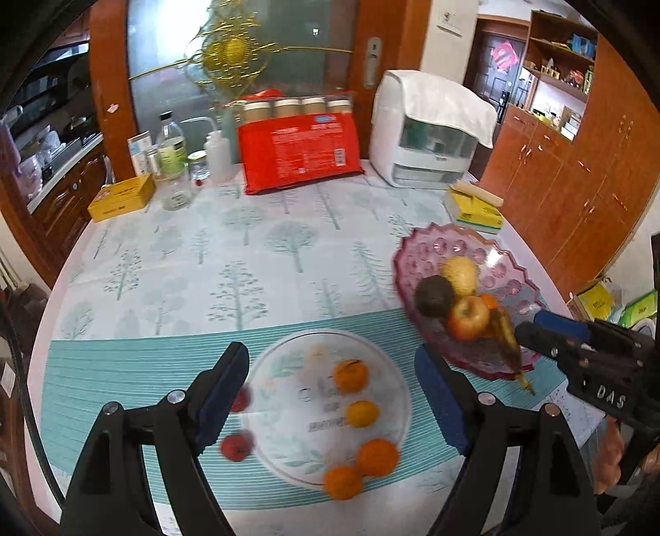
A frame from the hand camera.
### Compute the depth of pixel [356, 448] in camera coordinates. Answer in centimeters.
23.7 centimeters

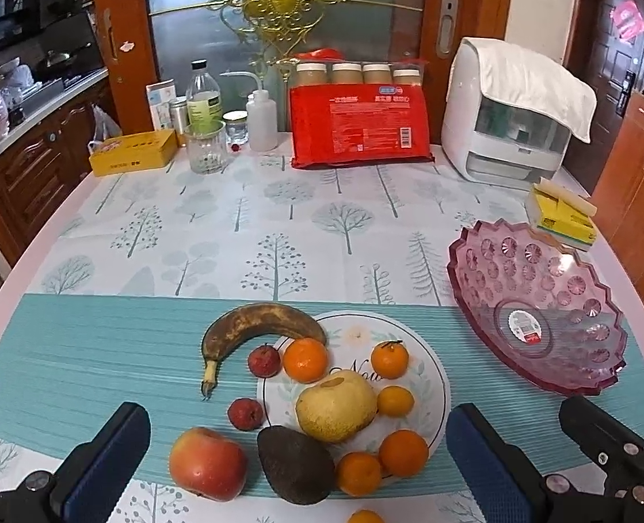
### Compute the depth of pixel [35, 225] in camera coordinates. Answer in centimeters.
119.2 centimeters

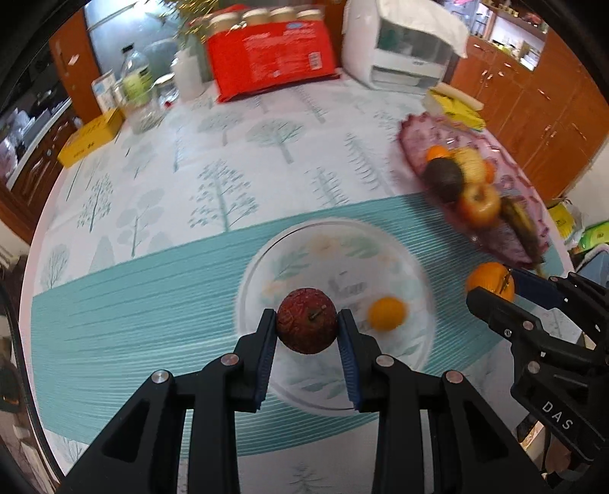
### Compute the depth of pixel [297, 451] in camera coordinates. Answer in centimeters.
15.6 centimeters

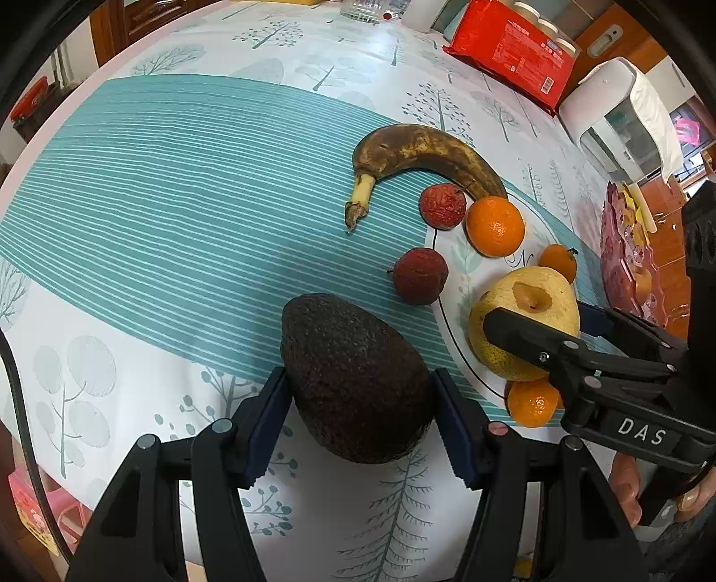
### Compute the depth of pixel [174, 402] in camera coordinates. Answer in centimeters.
11.1 centimeters

